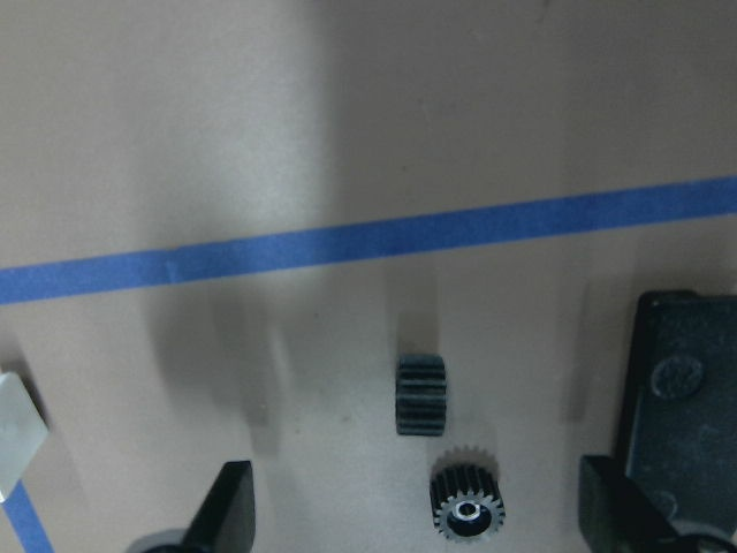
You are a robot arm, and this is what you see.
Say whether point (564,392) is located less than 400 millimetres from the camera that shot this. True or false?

true

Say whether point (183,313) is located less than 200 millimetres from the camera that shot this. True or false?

true

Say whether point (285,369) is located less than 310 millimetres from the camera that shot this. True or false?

true

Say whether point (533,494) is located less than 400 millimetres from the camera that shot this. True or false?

true

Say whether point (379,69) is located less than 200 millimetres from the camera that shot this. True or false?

true

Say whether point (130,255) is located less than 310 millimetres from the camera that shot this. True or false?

true

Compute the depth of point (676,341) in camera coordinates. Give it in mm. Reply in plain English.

Roughly 138 millimetres.

